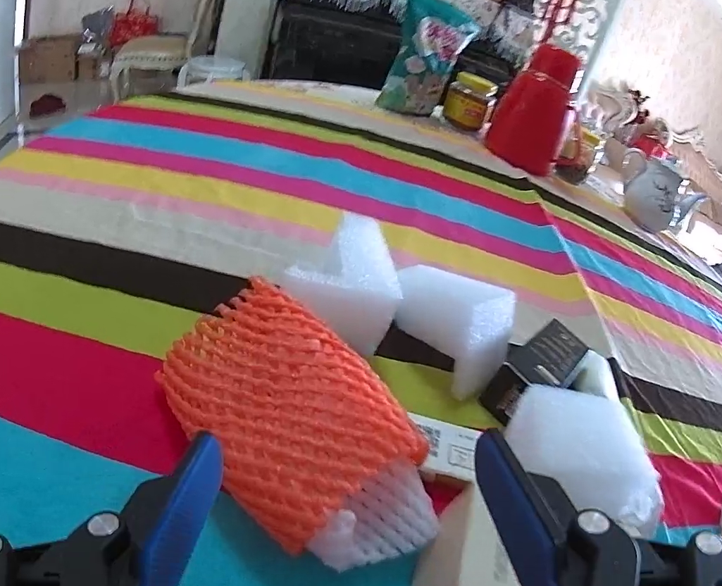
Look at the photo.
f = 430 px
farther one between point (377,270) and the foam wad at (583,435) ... point (377,270)
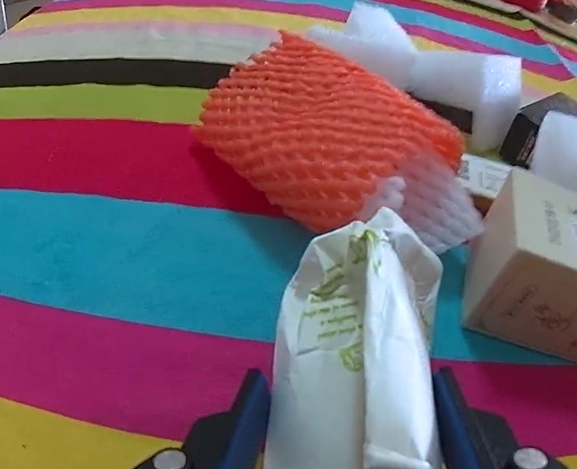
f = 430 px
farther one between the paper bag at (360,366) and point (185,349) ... point (185,349)
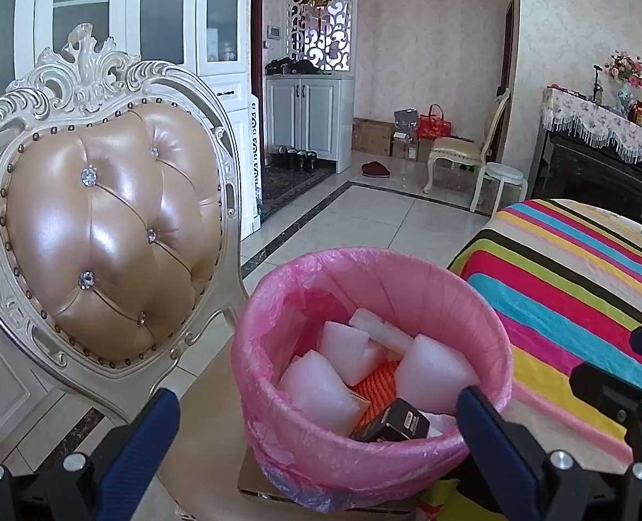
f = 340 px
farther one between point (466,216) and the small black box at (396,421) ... point (466,216)
